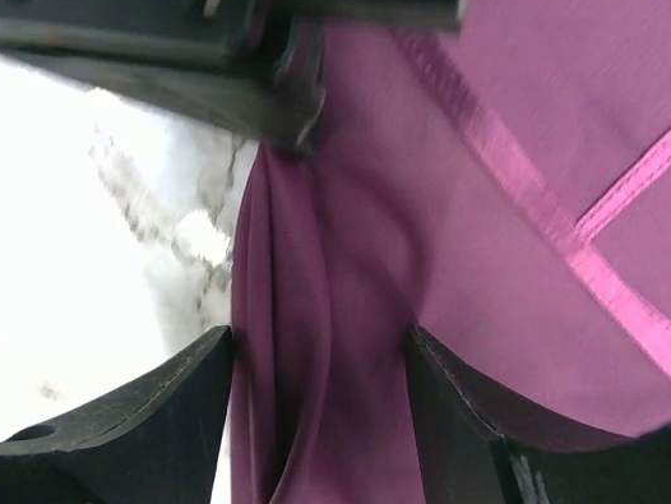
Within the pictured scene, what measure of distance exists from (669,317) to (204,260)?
0.146 metres

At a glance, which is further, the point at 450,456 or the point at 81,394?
the point at 81,394

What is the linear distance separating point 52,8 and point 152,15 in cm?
1.1

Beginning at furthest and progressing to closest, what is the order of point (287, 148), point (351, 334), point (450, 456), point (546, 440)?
point (351, 334), point (287, 148), point (450, 456), point (546, 440)

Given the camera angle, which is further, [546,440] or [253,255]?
[253,255]

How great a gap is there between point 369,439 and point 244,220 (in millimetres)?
79

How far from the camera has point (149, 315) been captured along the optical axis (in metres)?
0.156

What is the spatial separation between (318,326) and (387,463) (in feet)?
0.176

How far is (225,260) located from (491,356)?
0.289 feet

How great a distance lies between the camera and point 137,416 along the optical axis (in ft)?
0.274

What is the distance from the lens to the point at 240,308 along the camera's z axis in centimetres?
14.6

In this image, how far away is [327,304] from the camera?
145mm

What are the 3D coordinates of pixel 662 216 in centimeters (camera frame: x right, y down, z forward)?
(9.8, -1.1, 14.9)

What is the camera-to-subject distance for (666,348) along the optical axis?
156 millimetres

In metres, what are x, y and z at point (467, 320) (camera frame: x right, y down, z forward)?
(0.041, 0.021, 0.154)

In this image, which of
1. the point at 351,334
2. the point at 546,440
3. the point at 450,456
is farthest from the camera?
the point at 351,334

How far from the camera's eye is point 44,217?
151 mm

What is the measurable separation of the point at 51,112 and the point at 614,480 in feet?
0.523

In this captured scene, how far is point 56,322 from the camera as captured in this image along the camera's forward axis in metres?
0.156

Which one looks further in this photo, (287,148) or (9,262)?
(9,262)

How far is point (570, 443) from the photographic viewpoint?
0.063m

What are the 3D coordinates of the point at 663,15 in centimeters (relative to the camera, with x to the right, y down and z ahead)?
(9.1, -6.5, 14.0)

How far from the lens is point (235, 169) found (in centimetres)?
14.8
